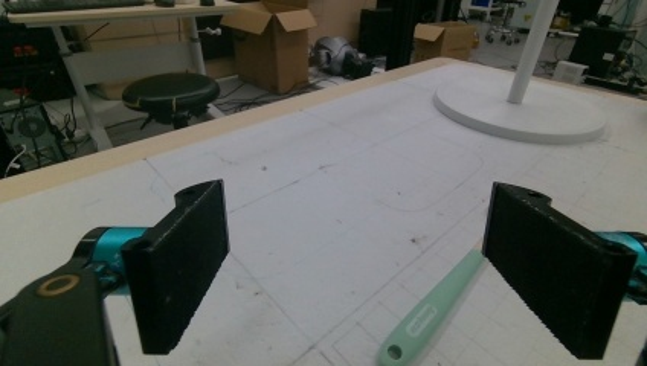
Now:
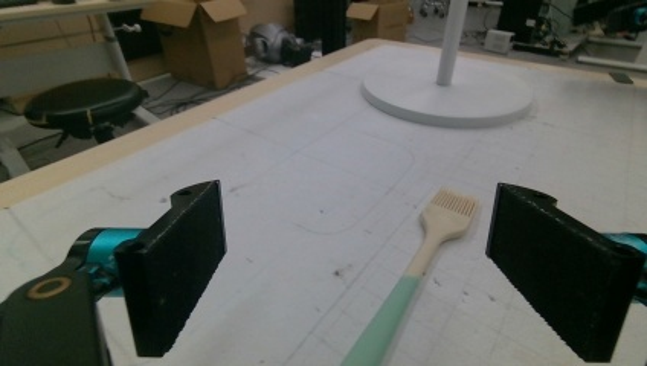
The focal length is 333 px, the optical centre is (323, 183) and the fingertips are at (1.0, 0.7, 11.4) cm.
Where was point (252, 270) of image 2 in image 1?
[342, 229]
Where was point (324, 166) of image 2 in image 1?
[400, 159]
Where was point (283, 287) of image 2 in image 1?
[368, 244]
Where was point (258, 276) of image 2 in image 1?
[347, 234]
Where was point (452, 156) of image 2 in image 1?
[520, 164]
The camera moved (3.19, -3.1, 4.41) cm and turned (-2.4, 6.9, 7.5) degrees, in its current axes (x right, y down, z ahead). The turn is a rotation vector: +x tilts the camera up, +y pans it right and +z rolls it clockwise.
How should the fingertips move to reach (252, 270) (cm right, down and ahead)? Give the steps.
In image 1: (342, 229)
Lens distortion: small
Corrected for the turn = (342, 229) rotated by (2.4, -6.9, -7.5) degrees = (307, 215)
Parallax in x = 307 - 252 = 55 px
Pixels from centre = 307 - 323 = -16 px
Depth = (focal length * move right - pixels from centre * move ahead) / parallax = (333 * 3.19 - (-16) * 4.41) / 55 = (1062.27 - (-70.56)) / 55 = 1132.83 / 55 = 20.6 cm
Right of the camera = (x - centre x) * depth / focal length = (252 - 323) * 20.6 / 333 = -4.4 cm
Down from the camera = (y - centre y) * depth / focal length = (270 - 183) * 20.6 / 333 = 5.4 cm
Offset = (right, down, depth) - fingertips = (-4.4, 5.4, 20.6) - (1.0, 0.7, 11.4) = (-5.4, 4.7, 9.2) cm
Would closing now pinch that exact spot? no
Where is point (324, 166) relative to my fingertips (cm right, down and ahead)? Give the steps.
In image 1: (400, 159)
Lens distortion: small
Corrected for the turn = (400, 159) rotated by (2.4, -6.9, -7.5) degrees = (354, 138)
Parallax in x = 354 - 324 = 30 px
Pixels from centre = 354 - 323 = 31 px
Depth = (focal length * move right - pixels from centre * move ahead) / parallax = (333 * 3.19 - 31 * 4.41) / 30 = (1062.27 - 136.71) / 30 = 925.56 / 30 = 30.9 cm
Right of the camera = (x - centre x) * depth / focal length = (324 - 323) * 30.9 / 333 = 0.1 cm
Down from the camera = (y - centre y) * depth / focal length = (166 - 183) * 30.9 / 333 = -1.6 cm
Offset = (right, down, depth) - fingertips = (0.1, -1.6, 30.9) - (1.0, 0.7, 11.4) = (-0.9, -2.3, 19.5) cm
Would closing now pinch that exact spot? no
